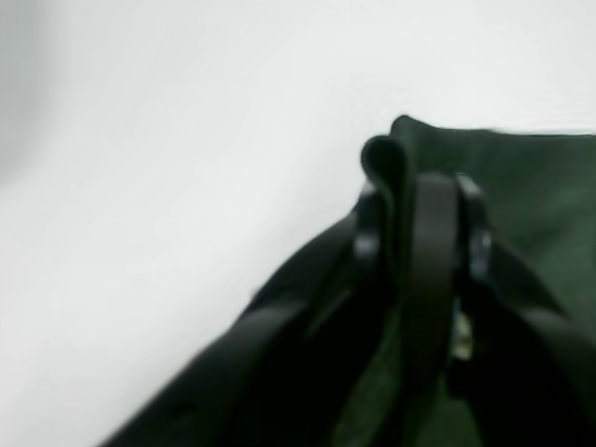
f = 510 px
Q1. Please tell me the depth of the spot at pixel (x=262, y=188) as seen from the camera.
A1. 0.189 m.

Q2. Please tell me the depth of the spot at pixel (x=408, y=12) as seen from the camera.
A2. 0.229 m.

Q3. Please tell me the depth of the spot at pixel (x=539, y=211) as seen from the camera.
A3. 0.188 m.

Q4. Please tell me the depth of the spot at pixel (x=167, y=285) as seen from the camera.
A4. 0.174 m.

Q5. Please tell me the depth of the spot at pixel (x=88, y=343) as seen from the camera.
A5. 0.165 m.

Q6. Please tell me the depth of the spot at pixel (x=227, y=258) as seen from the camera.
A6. 0.178 m.

